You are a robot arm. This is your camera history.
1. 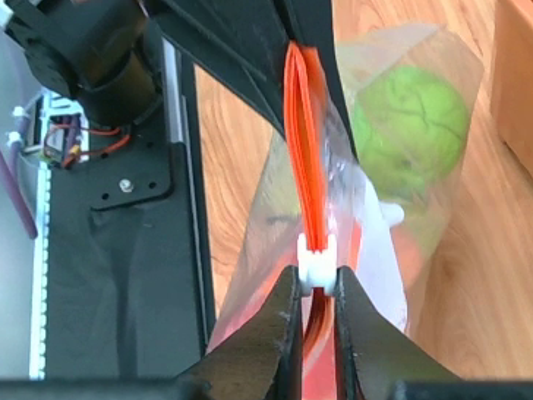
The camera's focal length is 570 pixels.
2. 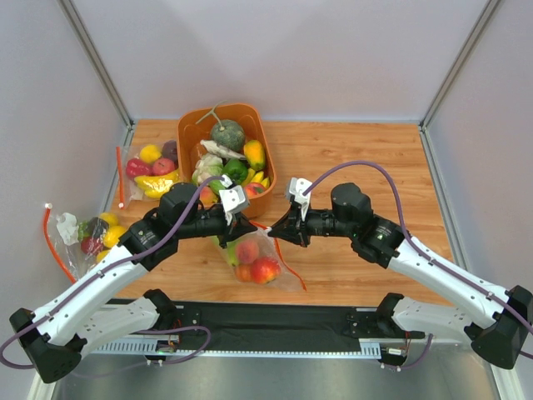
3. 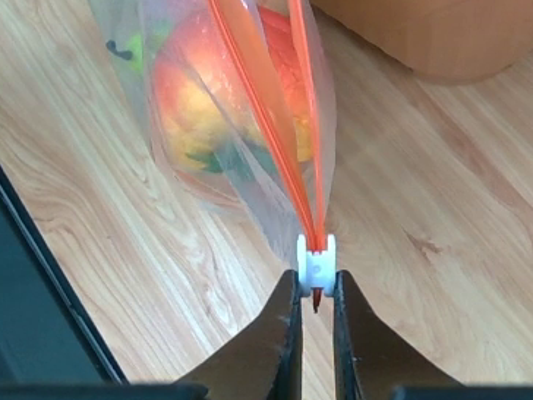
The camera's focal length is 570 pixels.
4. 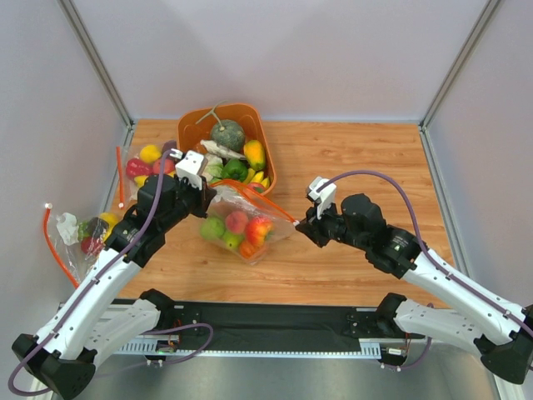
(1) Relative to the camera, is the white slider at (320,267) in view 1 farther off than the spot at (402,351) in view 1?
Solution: yes
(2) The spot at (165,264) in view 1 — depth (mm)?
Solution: 447
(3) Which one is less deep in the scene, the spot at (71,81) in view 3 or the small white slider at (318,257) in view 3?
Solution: small white slider at (318,257) in view 3
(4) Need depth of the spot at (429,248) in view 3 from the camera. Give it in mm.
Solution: 352
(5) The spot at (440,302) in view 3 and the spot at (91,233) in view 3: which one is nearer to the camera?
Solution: spot at (440,302) in view 3
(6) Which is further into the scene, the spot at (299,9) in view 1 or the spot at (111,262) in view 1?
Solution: spot at (111,262) in view 1
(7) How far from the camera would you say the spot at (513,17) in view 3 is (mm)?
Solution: 276
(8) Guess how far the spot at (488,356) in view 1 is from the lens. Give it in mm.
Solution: 364
